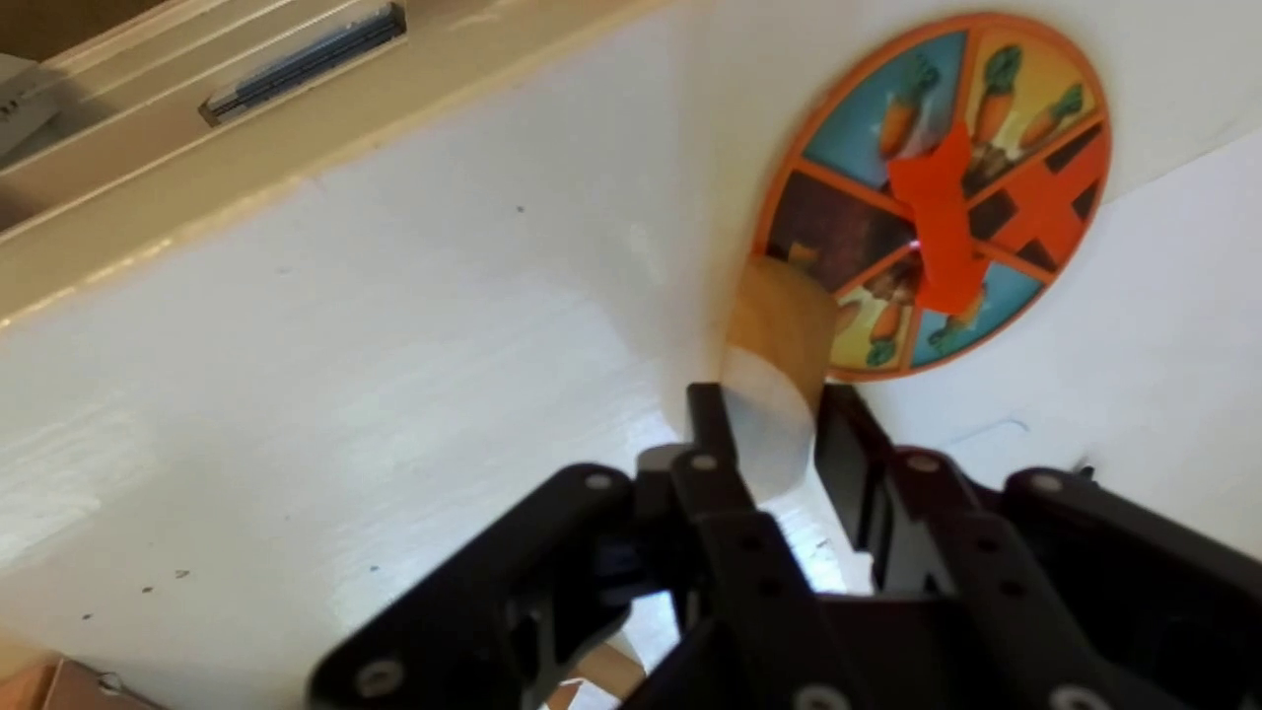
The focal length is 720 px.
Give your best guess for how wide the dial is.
3.2 inches
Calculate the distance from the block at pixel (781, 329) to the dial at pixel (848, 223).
1.3 inches
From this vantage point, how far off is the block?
6.5 inches
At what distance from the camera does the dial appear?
6.9 inches
